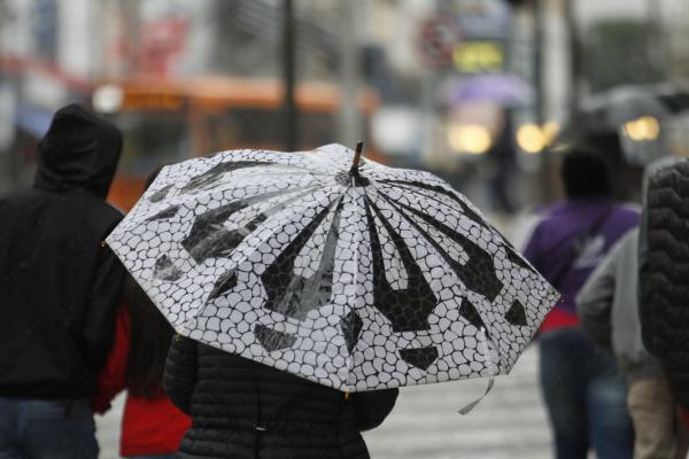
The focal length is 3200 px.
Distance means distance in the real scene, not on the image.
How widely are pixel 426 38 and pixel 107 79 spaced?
88.4 feet

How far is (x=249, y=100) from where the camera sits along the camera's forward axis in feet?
235

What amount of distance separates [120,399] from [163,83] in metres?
46.7

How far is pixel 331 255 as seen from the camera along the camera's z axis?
7.87 meters

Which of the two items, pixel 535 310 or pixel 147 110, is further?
pixel 147 110

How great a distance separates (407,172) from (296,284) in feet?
2.65

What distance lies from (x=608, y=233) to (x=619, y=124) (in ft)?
27.4

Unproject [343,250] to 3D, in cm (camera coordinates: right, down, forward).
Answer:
(0, 5, 785)

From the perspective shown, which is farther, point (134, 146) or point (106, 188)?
point (134, 146)

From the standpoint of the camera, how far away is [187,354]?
8680mm

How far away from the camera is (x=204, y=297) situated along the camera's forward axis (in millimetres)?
7789

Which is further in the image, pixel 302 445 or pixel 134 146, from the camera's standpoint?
pixel 134 146

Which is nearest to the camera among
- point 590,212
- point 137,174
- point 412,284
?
point 412,284

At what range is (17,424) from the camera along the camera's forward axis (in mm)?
10125

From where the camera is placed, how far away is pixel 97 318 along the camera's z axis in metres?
10.1

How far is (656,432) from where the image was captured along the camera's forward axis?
12922 mm

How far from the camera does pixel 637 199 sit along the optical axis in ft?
56.4

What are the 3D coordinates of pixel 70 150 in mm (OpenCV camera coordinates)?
(-905, -260, 10570)

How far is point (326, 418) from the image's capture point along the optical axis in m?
8.47

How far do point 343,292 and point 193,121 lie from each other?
60229 millimetres

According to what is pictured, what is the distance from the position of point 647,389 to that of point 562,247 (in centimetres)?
202

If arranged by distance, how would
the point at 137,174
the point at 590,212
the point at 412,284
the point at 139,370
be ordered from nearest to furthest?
the point at 412,284
the point at 139,370
the point at 590,212
the point at 137,174

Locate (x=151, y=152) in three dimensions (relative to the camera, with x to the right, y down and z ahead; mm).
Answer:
(-4031, -1615, 66625)
